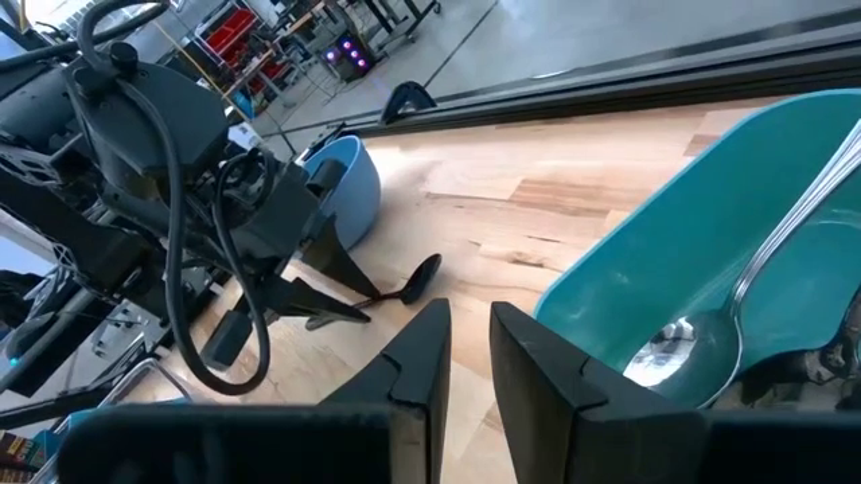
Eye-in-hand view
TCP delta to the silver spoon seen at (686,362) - 0.09 metres to the right, then 0.05 metres down, then 0.05 metres forward
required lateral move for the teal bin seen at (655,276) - right
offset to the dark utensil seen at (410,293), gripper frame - 0.03 metres to the left, then 0.10 metres down, then 0.21 metres forward
